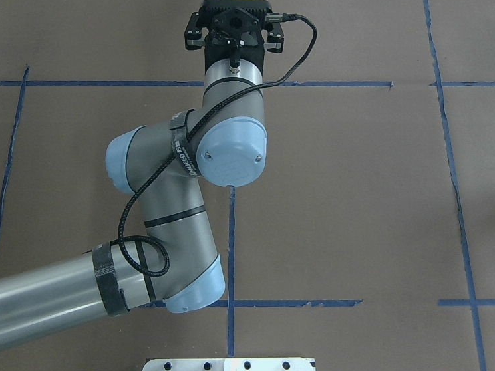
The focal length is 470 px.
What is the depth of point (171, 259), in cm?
52.2
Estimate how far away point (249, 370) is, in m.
0.705
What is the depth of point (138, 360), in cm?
72.4
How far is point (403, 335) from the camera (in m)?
0.740
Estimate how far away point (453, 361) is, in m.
0.730
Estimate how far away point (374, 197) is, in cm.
82.1
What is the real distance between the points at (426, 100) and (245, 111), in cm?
51.4
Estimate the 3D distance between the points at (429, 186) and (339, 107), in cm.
21.5
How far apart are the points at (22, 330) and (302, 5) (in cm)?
76.3
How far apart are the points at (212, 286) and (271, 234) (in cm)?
27.5
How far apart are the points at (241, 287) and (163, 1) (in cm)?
59.1
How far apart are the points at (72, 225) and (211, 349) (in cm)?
31.1
